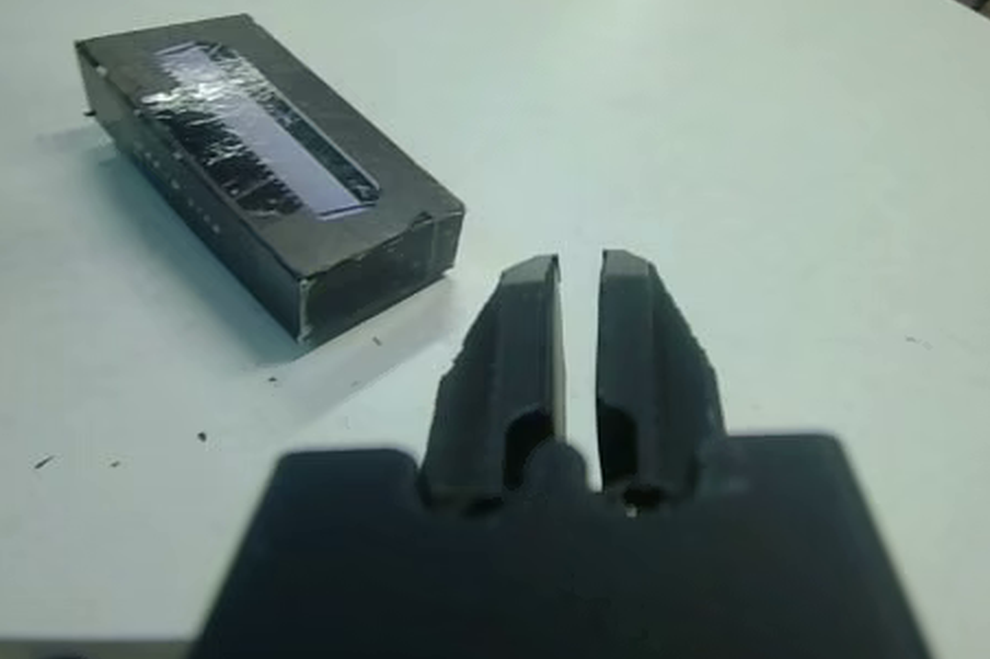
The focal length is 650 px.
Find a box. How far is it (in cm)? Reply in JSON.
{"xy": [318, 213], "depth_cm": 17.6}
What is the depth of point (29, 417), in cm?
14.5
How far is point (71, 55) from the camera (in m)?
0.23
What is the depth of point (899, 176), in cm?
31.4
